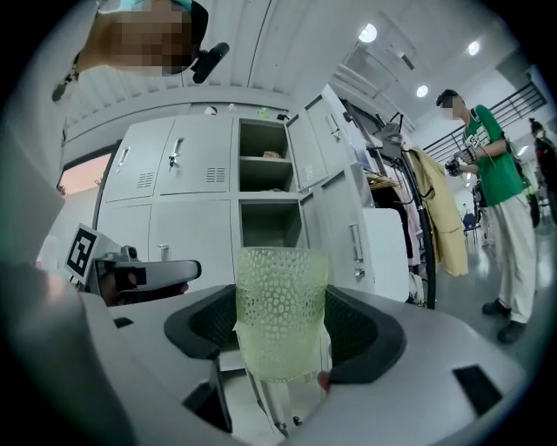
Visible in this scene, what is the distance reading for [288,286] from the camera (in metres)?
0.076

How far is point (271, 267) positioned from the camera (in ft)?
0.255

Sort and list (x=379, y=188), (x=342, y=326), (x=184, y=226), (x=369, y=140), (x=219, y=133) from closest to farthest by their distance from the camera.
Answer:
(x=342, y=326), (x=184, y=226), (x=219, y=133), (x=379, y=188), (x=369, y=140)

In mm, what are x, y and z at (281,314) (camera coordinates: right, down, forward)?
(2, 58, 73)

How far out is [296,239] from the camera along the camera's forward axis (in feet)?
2.286

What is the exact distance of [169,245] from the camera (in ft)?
1.156

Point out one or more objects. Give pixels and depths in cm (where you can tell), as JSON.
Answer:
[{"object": "hanging coat", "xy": [439, 219]}, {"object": "pale green latticed cup", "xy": [280, 300], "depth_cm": 7.5}, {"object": "green shirt", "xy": [492, 166]}, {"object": "open locker door", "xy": [339, 205], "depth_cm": 35.3}]

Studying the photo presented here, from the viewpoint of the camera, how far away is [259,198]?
48.5 cm

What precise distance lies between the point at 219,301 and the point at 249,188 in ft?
2.741

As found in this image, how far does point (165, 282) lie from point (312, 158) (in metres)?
0.575

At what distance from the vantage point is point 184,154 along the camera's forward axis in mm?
431

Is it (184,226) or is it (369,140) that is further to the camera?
(369,140)

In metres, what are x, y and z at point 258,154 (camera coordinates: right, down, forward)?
(-0.131, -0.451, 0.816)

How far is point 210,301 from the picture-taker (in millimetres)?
61

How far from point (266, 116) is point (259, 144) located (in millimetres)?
171

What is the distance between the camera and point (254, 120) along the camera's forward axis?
580 mm

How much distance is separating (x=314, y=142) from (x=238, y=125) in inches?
14.75

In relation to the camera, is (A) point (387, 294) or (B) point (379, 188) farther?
(B) point (379, 188)
